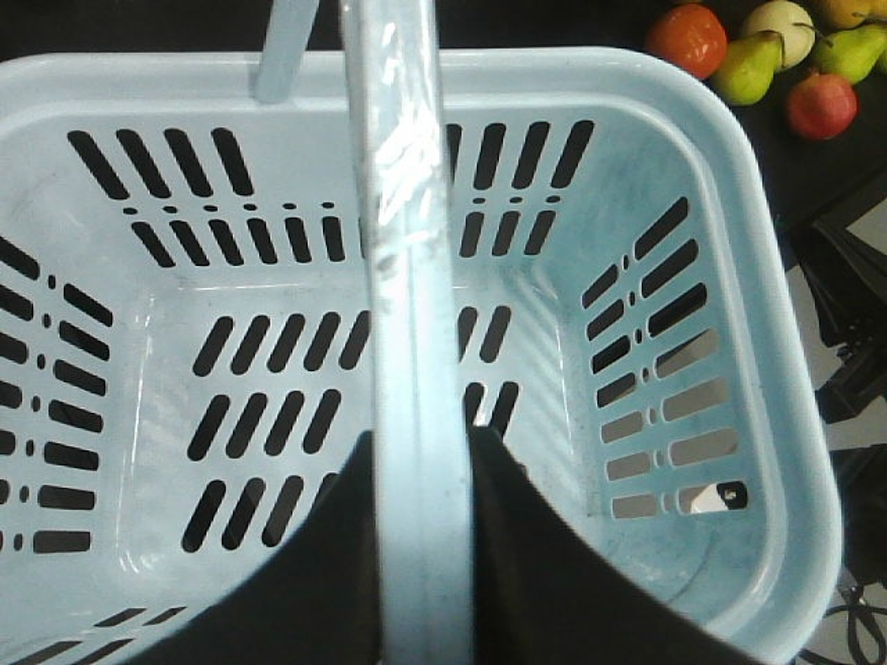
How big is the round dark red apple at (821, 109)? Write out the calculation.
True span ≈ 7.1 cm
Endpoints: (821, 74), (821, 139)
Span in pixels = 139 - 74 = 65 px
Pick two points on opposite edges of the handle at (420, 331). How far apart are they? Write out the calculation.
True span ≈ 1.1 cm
Endpoints: (373, 334), (453, 329)
Span in pixels = sqrt((453 - 373)^2 + (334 - 329)^2) = 80 px
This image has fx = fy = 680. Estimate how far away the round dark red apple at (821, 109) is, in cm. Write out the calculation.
Depth = focal length * true span / span in pixels = 680 * 7.1 / 65 = 74.3 cm
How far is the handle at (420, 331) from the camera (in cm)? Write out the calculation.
Depth = focal length * true span / span in pixels = 680 * 1.1 / 80 = 9.4 cm
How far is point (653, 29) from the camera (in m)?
0.804
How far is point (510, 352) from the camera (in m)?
0.346
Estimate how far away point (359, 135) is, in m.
0.101
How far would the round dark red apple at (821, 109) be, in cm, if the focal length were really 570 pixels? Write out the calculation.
Depth = focal length * true span / span in pixels = 570 * 7.1 / 65 = 62.3 cm
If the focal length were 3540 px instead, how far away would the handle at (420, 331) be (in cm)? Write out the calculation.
Depth = focal length * true span / span in pixels = 3540 * 1.1 / 80 = 48.7 cm
